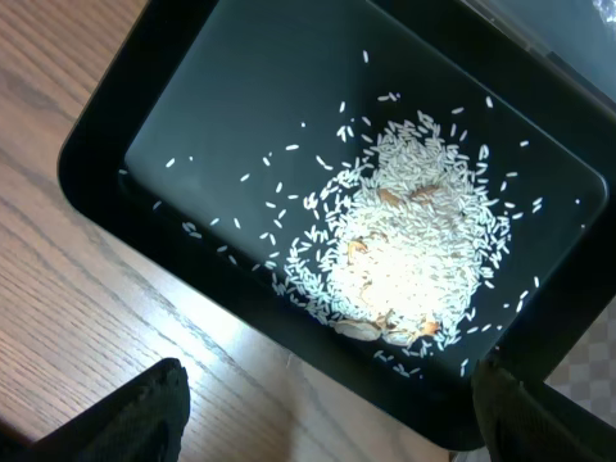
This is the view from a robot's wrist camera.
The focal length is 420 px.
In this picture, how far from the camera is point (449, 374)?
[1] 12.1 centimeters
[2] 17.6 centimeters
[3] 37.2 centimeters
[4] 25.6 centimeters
4
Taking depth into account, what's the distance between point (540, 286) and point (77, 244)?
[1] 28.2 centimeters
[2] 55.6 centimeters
1
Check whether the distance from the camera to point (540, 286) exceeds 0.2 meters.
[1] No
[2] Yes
2
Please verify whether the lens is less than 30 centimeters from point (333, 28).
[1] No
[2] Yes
2
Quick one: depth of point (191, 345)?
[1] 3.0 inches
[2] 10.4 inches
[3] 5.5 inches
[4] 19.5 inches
2
